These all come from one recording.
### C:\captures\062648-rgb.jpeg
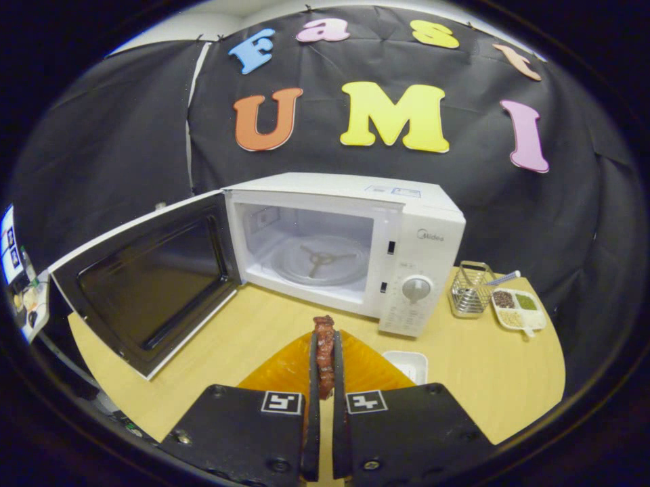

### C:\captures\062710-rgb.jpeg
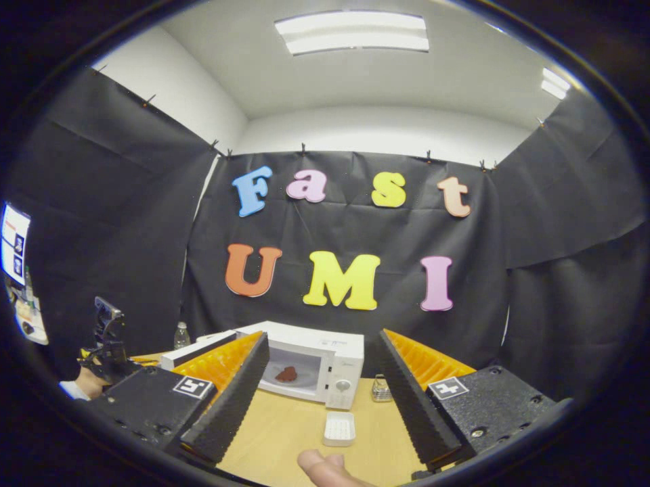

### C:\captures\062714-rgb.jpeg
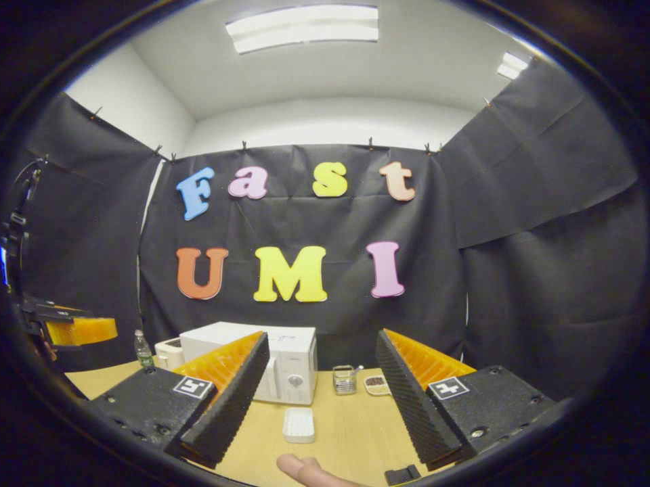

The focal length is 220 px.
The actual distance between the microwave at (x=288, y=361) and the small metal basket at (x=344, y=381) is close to 10.5 in.
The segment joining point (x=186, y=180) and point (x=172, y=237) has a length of 17.7 in.
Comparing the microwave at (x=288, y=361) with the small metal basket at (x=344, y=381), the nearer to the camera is the microwave.
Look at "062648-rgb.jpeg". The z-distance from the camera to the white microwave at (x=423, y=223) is 9.8 in.
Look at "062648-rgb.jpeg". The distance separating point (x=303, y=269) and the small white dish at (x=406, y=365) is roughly 12.3 in.
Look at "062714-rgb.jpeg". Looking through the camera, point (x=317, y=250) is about 42.0 in away.
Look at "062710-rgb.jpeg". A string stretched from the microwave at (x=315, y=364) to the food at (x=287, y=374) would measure 4.7 in.
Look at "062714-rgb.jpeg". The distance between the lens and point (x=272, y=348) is 20.5 in.
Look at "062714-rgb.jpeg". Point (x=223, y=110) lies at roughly 77.8 in from the camera.
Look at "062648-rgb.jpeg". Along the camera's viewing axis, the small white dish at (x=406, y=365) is 9.6 in out.
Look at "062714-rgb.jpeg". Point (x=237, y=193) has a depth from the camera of 44.5 in.
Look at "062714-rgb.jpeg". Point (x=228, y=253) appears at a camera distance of 40.7 in.
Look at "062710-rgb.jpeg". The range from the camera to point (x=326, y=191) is 47.5 in.
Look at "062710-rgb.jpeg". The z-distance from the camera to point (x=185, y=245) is 43.9 in.
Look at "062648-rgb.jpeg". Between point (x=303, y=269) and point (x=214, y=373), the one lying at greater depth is point (x=303, y=269).
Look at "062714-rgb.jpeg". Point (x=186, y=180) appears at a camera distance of 45.2 in.
